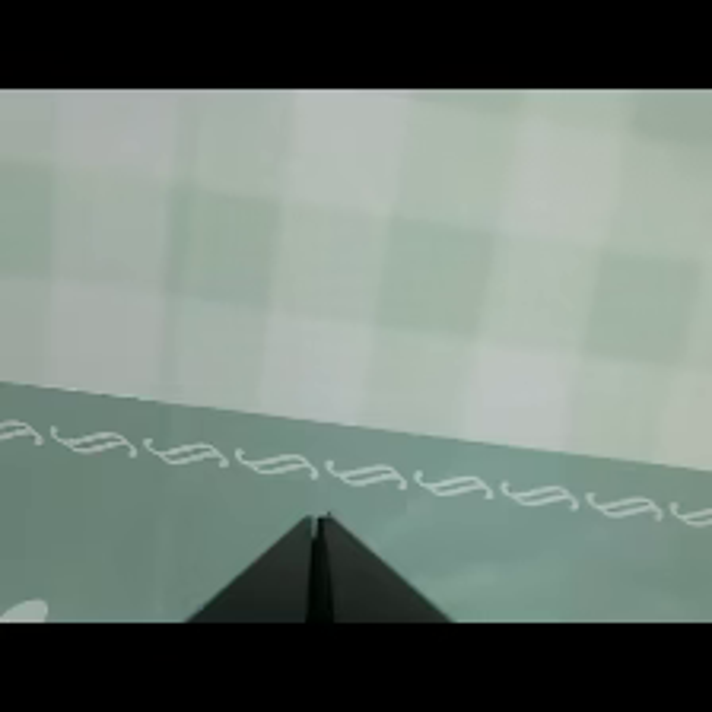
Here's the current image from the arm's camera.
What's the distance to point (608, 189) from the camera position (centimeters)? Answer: 28.4
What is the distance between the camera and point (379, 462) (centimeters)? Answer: 30.6
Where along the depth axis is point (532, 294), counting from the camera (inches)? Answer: 11.5
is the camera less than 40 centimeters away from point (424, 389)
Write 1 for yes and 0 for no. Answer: 1
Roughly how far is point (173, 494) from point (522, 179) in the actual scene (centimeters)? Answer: 18.9
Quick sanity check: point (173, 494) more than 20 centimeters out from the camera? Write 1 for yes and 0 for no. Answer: 1
